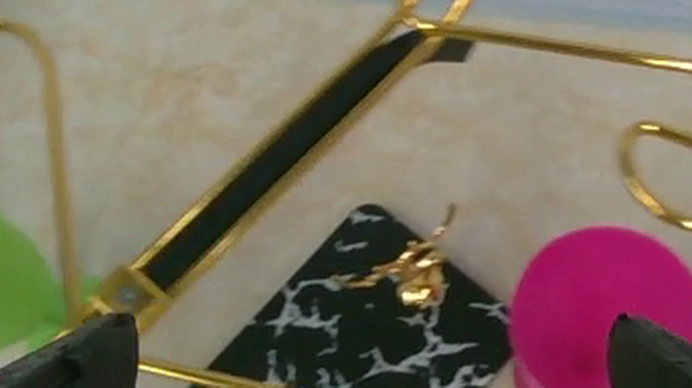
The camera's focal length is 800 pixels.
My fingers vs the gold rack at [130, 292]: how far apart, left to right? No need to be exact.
Left 0.08 m.
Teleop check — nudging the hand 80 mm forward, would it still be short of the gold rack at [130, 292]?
No.
